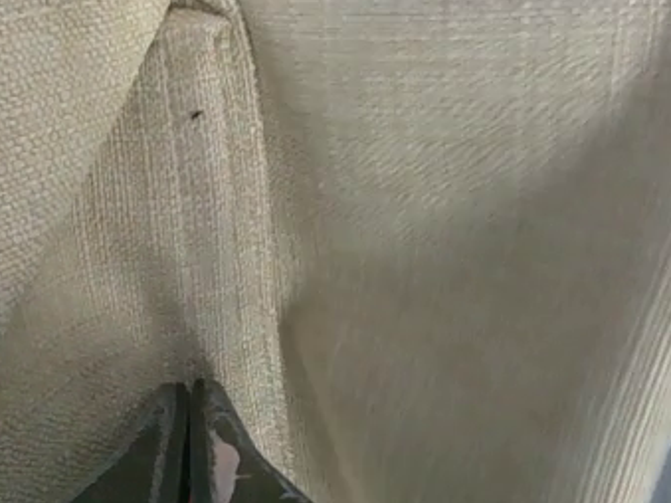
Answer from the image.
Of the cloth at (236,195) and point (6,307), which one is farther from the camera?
cloth at (236,195)

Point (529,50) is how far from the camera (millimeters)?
121

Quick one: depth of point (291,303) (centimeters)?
15.2

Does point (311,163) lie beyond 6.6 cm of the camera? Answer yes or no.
Yes

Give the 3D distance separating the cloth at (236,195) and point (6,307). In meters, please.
0.042

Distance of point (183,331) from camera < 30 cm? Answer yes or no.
Yes

